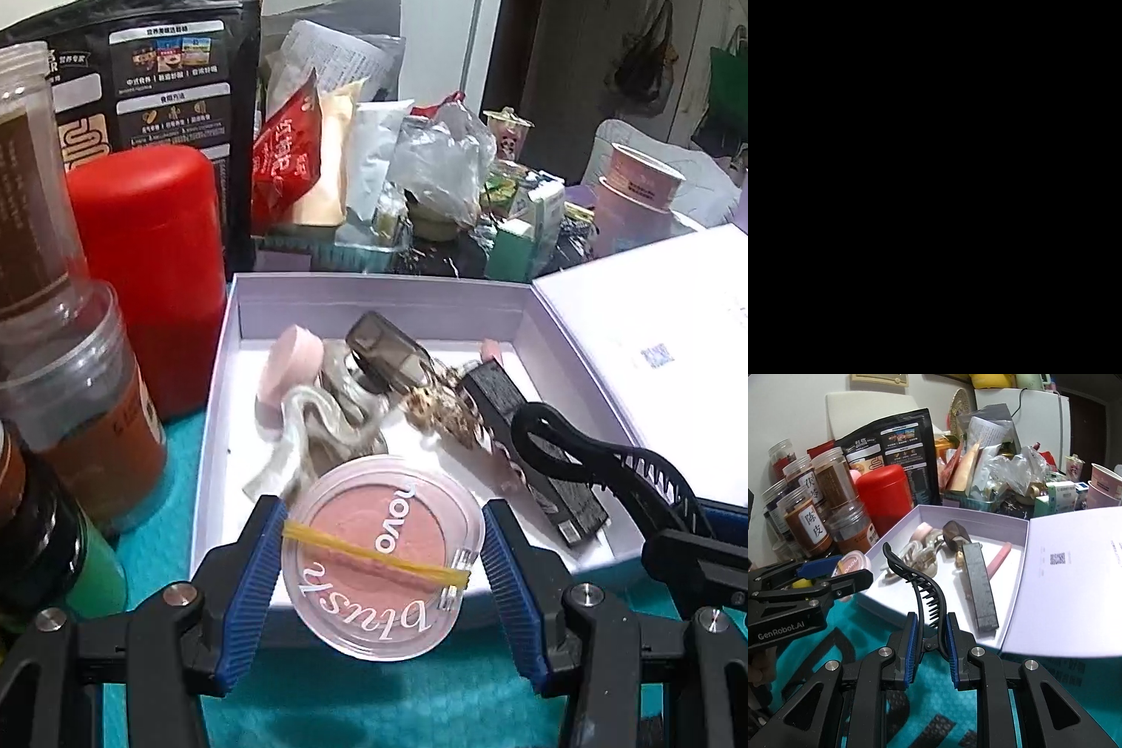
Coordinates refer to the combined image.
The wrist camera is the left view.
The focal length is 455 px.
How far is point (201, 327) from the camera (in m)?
0.246
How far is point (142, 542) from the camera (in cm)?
20.5
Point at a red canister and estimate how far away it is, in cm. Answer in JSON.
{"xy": [152, 273], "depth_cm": 20.3}
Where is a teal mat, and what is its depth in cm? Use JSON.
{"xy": [382, 732], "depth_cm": 15.4}
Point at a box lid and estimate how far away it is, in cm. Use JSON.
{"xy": [721, 348], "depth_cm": 22.9}
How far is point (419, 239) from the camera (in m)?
0.514
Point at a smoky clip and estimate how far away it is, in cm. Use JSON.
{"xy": [385, 351], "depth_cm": 27.7}
